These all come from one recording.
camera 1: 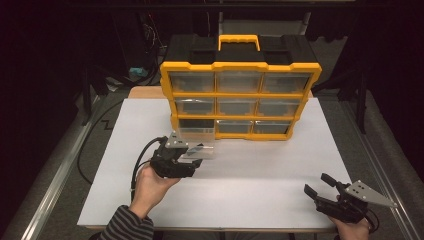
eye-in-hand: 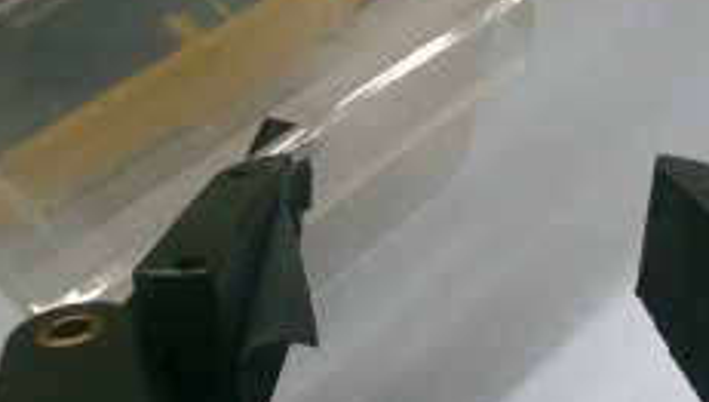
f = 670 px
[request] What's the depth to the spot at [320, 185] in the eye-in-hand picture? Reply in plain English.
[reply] The spot at [320, 185] in the eye-in-hand picture has a depth from the camera of 13.6 cm.
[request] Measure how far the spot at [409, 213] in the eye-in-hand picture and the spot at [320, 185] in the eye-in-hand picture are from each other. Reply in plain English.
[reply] The distance from the spot at [409, 213] in the eye-in-hand picture to the spot at [320, 185] in the eye-in-hand picture is 10.2 cm.
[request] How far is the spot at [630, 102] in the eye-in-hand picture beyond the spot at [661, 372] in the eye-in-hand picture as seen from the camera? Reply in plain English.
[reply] How much farther the spot at [630, 102] in the eye-in-hand picture is than the spot at [661, 372] in the eye-in-hand picture from the camera: 5.0 cm.
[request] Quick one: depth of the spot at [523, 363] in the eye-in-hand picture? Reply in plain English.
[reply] The camera sees the spot at [523, 363] in the eye-in-hand picture at a depth of 20.6 cm.
